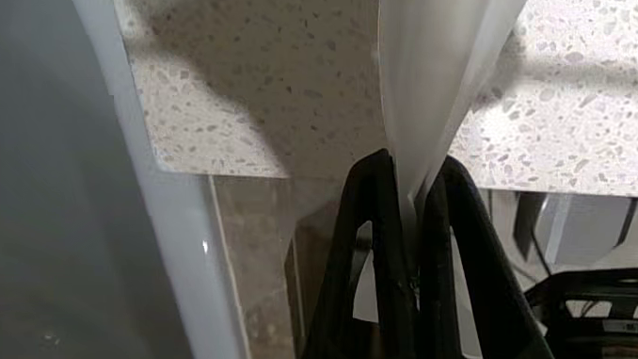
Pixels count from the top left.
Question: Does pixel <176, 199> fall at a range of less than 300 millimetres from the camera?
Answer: No

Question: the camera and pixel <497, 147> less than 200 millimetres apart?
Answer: No

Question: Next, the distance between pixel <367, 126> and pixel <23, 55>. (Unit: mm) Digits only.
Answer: 773

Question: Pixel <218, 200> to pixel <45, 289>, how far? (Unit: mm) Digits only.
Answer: 684

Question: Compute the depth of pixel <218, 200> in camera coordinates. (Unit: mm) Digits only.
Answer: 650

